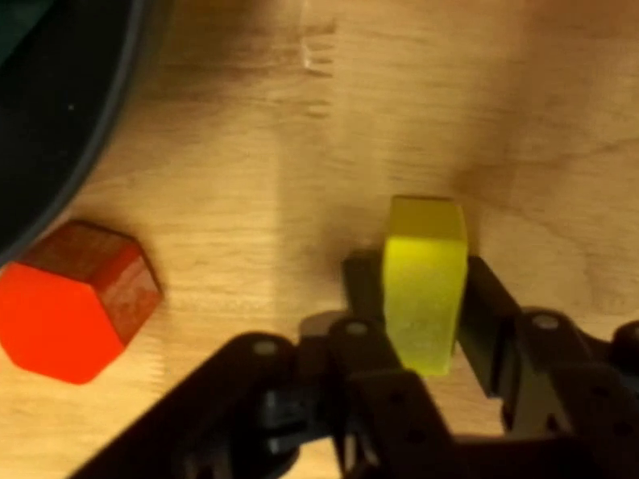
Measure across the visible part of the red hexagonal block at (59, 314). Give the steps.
True span ≈ 4.9 cm
Endpoints: (8, 356), (142, 249)
Span in pixels = √((142 − 8)² + (356 − 249)²) = 171 px
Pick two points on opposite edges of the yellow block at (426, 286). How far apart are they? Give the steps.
True span ≈ 2.0 cm
Endpoints: (382, 284), (464, 288)
Span in pixels = √((464 − 382)² + (288 − 284)²) = 82 px
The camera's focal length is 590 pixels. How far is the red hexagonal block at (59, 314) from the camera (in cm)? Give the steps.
Depth = focal length × true span ÷ span in pixels = 590 × 4.9 ÷ 171 = 16.9 cm
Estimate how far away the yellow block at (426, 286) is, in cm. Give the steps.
Depth = focal length × true span ÷ span in pixels = 590 × 2.0 ÷ 82 = 14.4 cm
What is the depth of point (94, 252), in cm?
16.8
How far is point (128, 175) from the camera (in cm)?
17.6
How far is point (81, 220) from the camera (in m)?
0.182
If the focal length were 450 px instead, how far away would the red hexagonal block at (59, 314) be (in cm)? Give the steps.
Depth = focal length × true span ÷ span in pixels = 450 × 4.9 ÷ 171 = 12.9 cm
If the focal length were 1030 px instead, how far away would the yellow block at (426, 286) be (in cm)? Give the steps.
Depth = focal length × true span ÷ span in pixels = 1030 × 2.0 ÷ 82 = 25.1 cm
